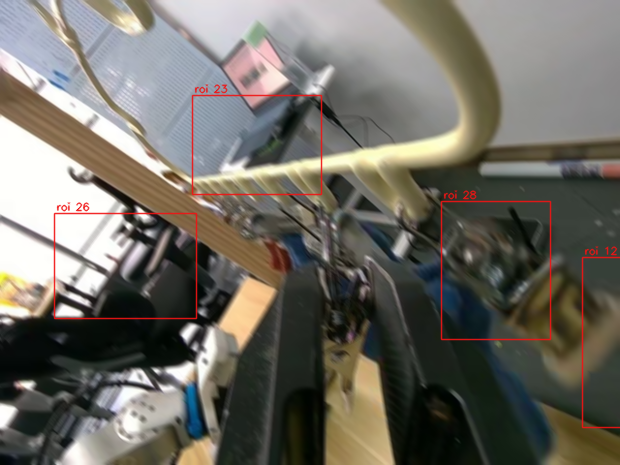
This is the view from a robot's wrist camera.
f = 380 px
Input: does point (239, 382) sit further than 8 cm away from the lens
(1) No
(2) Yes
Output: (1) No
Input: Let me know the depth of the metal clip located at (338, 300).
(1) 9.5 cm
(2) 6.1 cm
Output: (1) 9.5 cm
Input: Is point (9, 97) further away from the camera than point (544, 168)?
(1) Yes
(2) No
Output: (2) No
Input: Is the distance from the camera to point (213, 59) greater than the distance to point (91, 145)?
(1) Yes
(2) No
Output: (1) Yes
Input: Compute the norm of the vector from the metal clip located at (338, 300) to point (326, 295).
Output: 0.4 cm
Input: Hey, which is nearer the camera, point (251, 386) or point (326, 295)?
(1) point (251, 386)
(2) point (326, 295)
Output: (1) point (251, 386)
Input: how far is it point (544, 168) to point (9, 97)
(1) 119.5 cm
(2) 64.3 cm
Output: (1) 119.5 cm
